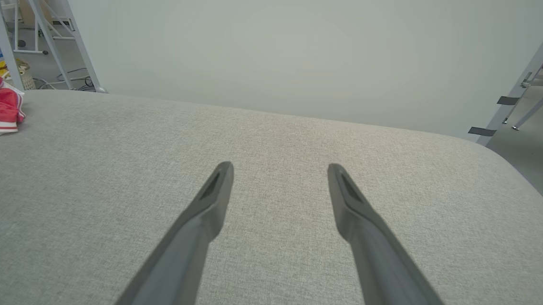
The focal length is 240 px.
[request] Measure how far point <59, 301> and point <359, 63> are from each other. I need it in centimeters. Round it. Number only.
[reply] 63
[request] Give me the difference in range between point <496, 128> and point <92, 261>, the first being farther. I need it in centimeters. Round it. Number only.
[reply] 38
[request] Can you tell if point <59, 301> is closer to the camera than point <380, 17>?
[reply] Yep.
